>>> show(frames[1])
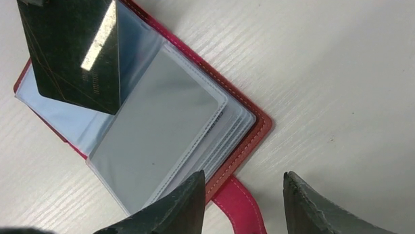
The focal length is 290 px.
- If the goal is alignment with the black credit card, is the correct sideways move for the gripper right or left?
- left
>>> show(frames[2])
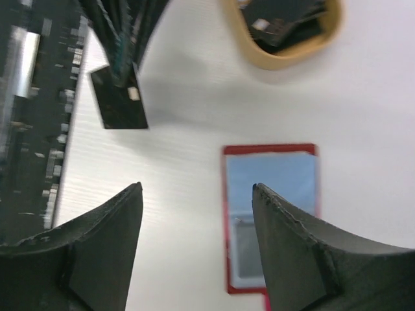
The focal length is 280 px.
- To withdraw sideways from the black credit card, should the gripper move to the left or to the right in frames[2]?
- left
